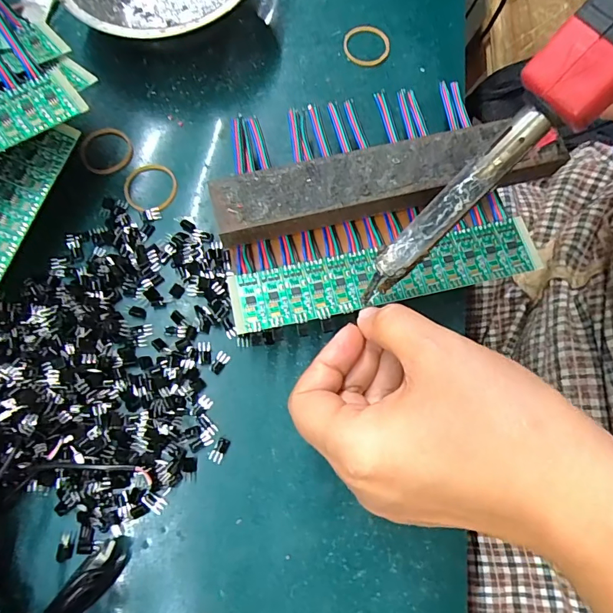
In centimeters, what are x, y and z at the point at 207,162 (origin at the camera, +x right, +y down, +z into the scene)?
(-6.2, -9.0, 26.7)

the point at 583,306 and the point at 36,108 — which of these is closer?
the point at 36,108

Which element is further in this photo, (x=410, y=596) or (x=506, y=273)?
(x=506, y=273)

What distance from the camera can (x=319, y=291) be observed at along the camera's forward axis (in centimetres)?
22.4

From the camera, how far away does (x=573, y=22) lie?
0.137 meters

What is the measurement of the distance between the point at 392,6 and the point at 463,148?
15.1cm

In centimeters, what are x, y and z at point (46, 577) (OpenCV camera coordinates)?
(-12.1, 12.7, 19.9)

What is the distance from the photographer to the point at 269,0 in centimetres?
30.5

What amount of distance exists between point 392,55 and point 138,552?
0.330 m

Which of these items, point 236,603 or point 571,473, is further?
point 236,603

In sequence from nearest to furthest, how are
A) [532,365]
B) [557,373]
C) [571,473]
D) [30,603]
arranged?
1. [571,473]
2. [30,603]
3. [557,373]
4. [532,365]

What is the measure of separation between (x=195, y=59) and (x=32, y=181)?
0.449ft

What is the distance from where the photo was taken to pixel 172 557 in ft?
0.666

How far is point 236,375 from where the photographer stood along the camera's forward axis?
228mm

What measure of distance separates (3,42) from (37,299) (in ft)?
0.453

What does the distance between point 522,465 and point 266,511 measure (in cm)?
12.5

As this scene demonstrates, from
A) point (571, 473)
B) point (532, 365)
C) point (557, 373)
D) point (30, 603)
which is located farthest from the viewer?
point (532, 365)

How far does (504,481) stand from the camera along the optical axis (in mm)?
140

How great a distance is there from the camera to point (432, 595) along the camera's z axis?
0.653 feet

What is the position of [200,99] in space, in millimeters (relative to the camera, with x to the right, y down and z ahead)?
(-70, -136, 281)

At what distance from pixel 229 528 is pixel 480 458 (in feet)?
0.424

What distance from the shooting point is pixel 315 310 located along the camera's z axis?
22.1 cm

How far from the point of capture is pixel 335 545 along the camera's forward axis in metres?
0.205
